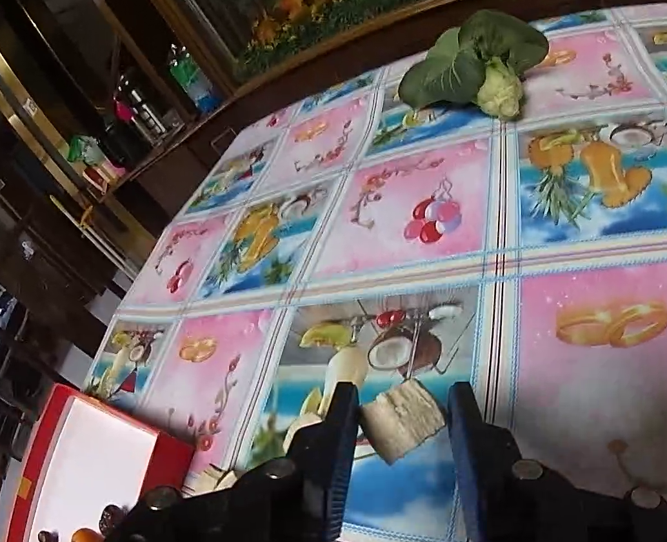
camera-nearest of the pale cut chunk at pixel 405,421 and the spot at 416,58 ... the pale cut chunk at pixel 405,421
the spot at 388,127 depth ... 385 millimeters
camera-to-spot at 80,279 distance ... 3328 millimeters
the pale cut chunk at pixel 405,421 distance from the spot at 528,262 ... 127 millimeters
the spot at 538,517 range from camera ... 54 millimeters
the spot at 527,124/the spot at 528,262 farther from lens ... the spot at 527,124
